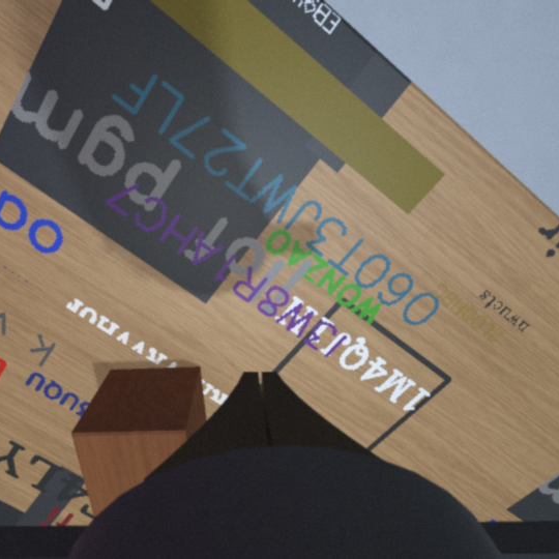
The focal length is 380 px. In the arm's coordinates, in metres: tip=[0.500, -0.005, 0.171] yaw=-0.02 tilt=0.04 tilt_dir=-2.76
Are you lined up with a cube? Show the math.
Cube: at (136, 427)
Going straight down, the gripper lands at: (256, 268)
Error right in the image ≈ -0.059 m
Error up in the image ≈ -0.064 m
Image right, in the arm's axes = (cos(yaw), sin(yaw)) = (cos(-0.02), sin(-0.02)) = (1.000, -0.020)
Image up, in the arm's axes = (-sin(yaw), cos(yaw)) = (0.020, 1.000)
Move = error right · image right + error up · image up = -0.059 · (1.000, -0.020) + (-0.064) · (0.020, 1.000) = (-0.060, -0.063) m
New position = tip + move = (0.500, -0.005) + (-0.060, -0.063) = (0.440, -0.068) m
Length of the move = √((-0.060)² + (-0.063)²) = 0.087 m
Lined up (within 0.02 m)? 0.087 ≥ 0.02, so no
